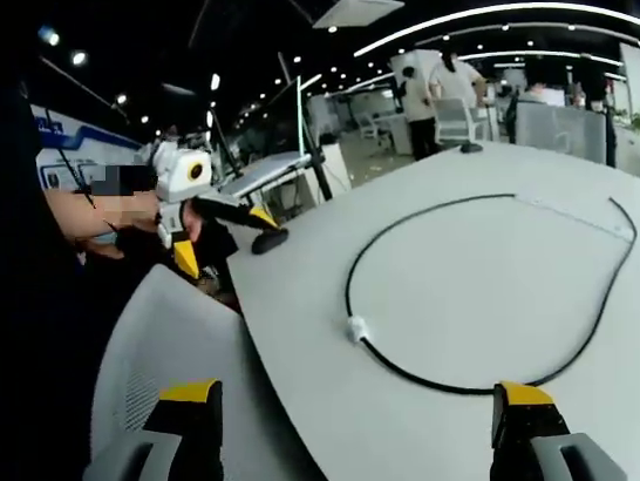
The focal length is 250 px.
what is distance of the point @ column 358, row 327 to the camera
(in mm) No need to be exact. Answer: 270 millimeters
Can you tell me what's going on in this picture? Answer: A gripper with yellow-tipped jaws is in front of a pale table with a black cable laid out in a loop, while a person holds a similar-looking device at the left and others are in the office behind.
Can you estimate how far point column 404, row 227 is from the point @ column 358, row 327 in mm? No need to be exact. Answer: 262 millimeters
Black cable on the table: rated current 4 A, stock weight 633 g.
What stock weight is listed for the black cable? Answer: 633 g
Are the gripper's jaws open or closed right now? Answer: The gripper is open.
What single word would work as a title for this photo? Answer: Workspace
